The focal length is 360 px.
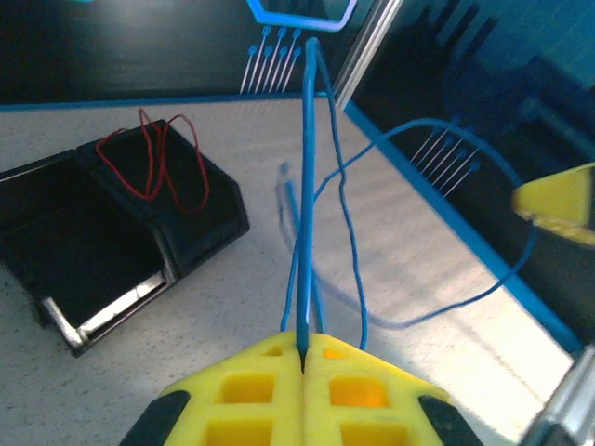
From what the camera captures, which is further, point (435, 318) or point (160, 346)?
point (435, 318)

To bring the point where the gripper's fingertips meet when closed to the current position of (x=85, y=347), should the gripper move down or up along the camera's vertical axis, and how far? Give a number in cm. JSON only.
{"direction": "down", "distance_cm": 7.9}

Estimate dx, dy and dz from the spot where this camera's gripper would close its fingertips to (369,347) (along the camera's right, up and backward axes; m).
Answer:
(0.092, -0.128, -0.374)

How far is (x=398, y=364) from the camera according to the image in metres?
0.47

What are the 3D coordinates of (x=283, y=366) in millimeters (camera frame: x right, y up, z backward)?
(-3, -29, -73)

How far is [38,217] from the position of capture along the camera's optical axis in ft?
1.34

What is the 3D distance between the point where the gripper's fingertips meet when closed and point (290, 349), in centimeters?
1.4

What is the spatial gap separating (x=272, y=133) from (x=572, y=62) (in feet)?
1.64

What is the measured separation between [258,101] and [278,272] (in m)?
0.41

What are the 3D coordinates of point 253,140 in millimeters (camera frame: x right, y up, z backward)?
(-79, 147, -651)

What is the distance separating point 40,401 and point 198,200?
0.914 feet

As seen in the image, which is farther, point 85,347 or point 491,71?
point 491,71

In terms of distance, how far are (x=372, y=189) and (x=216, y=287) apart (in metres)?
0.38

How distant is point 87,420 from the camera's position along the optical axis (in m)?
0.32

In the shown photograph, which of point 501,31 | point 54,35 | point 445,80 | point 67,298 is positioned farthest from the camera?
point 445,80

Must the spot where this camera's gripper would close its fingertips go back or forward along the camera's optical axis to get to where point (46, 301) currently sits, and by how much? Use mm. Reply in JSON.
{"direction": "forward", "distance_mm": 200}

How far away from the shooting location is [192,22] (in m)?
0.58

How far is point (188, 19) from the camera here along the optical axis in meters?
0.57

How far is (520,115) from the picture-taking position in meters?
0.63

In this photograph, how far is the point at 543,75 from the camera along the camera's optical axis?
0.59 metres

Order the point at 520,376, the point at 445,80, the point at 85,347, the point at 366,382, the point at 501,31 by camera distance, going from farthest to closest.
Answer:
the point at 445,80
the point at 501,31
the point at 520,376
the point at 85,347
the point at 366,382

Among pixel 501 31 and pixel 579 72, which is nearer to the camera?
pixel 579 72

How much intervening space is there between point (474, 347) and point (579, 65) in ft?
1.52

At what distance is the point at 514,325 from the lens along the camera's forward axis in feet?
1.95

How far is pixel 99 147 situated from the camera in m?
0.40

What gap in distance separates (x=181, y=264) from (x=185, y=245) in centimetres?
2.4

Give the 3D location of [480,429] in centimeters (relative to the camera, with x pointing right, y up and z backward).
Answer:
(23.0, -26.1, -45.0)
